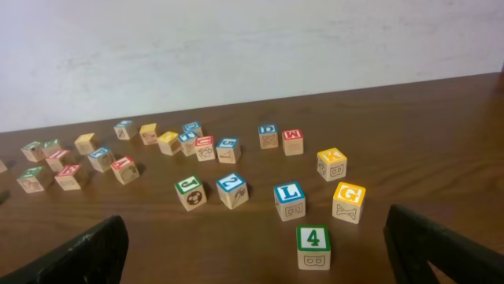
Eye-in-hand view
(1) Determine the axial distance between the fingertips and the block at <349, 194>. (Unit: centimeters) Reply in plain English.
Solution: Counting only the direction the gripper points, the block at <349, 194> is ahead of the jaw tips by 16.5 cm.
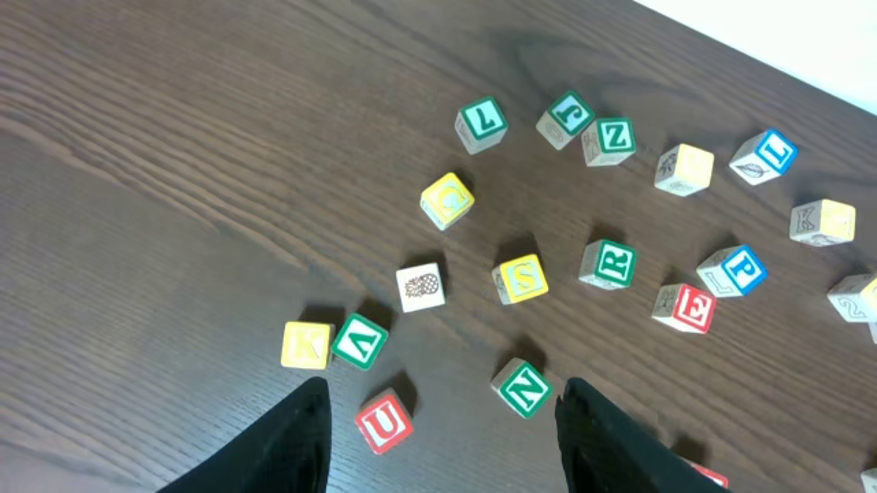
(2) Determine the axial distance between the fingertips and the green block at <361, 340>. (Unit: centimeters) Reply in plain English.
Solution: Counting only the direction the gripper points, the green block at <361, 340> is ahead of the jaw tips by 17.8 cm.
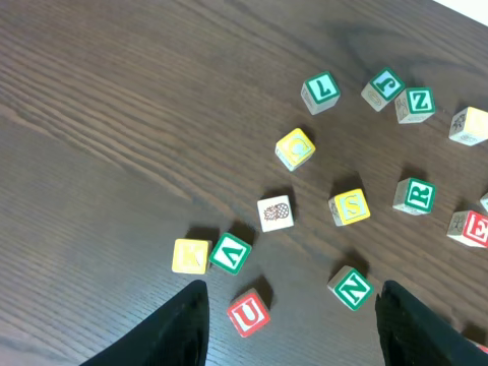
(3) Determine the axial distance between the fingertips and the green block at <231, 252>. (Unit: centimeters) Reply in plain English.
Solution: Counting only the direction the gripper points, the green block at <231, 252> is ahead of the jaw tips by 17.8 cm.
